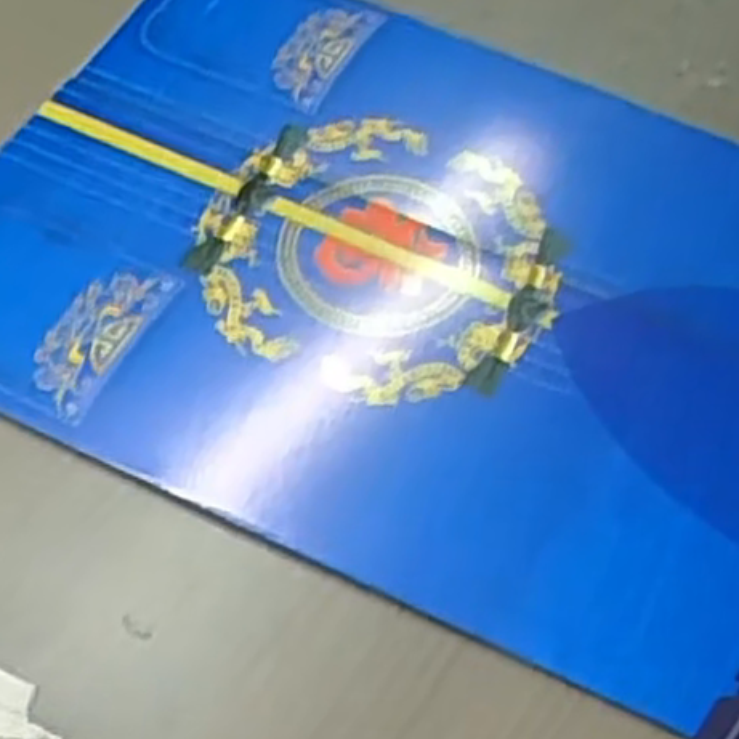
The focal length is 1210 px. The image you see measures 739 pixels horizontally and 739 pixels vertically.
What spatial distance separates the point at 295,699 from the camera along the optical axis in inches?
15.60

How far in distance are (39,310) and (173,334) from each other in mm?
53

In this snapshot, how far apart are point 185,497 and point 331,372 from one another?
0.074 meters

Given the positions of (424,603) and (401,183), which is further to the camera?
(401,183)

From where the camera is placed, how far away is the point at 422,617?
1.355 ft

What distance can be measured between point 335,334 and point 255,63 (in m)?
0.164

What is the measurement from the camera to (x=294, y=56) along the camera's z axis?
57.2 cm

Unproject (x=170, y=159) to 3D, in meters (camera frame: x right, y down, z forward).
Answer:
(-0.086, -0.090, 0.527)

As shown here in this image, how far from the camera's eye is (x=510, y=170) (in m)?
0.536

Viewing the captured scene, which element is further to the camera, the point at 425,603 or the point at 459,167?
the point at 459,167

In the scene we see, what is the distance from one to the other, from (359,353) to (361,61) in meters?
0.174

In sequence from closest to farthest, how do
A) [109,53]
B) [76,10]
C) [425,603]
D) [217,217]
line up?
[425,603]
[217,217]
[109,53]
[76,10]

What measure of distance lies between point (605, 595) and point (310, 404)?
129 mm

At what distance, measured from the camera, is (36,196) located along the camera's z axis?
0.509 m

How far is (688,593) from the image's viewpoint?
1.393 ft

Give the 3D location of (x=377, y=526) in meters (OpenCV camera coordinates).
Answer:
(0.003, 0.057, 0.431)

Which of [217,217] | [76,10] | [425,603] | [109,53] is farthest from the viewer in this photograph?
[76,10]

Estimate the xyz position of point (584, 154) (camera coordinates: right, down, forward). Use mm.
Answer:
(98, -98, 554)

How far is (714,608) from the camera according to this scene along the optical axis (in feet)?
1.385

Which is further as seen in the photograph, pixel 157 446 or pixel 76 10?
pixel 76 10

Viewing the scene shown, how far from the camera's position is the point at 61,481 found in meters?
0.435

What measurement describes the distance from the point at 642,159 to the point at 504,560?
0.226 meters

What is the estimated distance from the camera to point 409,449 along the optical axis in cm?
44.8
